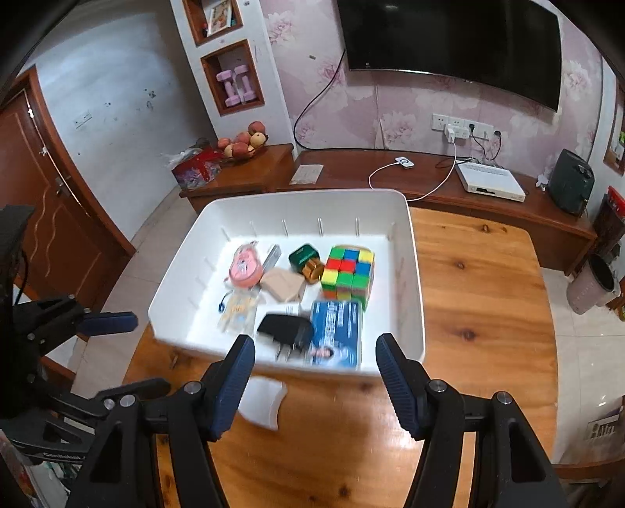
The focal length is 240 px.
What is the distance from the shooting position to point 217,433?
0.061m

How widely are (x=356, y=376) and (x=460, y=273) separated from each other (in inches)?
8.89

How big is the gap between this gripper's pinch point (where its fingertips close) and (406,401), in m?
0.064

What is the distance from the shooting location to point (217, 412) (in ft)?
0.218

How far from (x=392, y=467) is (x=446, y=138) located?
1.316 meters

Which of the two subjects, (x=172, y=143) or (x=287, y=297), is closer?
(x=287, y=297)

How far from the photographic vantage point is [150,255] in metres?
1.559

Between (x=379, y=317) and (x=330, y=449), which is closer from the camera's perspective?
(x=330, y=449)

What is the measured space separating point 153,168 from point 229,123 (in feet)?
3.849

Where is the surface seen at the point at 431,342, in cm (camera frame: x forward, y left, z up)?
(26.2, -14.0, -8.1)

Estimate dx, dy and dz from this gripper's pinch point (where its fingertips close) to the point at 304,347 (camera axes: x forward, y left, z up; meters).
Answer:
(0.108, 0.014, -0.037)

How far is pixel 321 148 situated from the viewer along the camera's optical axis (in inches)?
47.98

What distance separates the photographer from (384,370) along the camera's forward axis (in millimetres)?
101

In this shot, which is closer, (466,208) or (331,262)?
(331,262)

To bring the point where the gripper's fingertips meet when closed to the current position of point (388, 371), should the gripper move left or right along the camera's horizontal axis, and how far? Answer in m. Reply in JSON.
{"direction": "right", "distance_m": 0.030}

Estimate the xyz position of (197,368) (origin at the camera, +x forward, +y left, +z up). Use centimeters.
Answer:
(28.6, 16.4, -12.7)

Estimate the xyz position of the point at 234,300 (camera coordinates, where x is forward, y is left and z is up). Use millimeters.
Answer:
(310, 110, -33)

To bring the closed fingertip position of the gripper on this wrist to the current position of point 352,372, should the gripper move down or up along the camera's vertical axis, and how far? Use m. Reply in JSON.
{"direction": "down", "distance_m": 0.041}

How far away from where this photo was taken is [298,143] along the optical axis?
1.221 metres

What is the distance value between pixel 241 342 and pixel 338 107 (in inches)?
49.30

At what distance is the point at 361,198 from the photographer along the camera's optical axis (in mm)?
324

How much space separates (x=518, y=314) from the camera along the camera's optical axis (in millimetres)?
252

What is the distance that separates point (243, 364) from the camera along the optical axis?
3.85 inches

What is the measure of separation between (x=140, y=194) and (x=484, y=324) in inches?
92.44

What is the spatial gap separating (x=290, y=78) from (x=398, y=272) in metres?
1.159

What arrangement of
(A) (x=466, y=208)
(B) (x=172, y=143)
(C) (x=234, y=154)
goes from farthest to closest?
(B) (x=172, y=143) > (C) (x=234, y=154) > (A) (x=466, y=208)

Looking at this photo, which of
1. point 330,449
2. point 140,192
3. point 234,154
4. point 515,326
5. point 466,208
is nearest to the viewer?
point 330,449
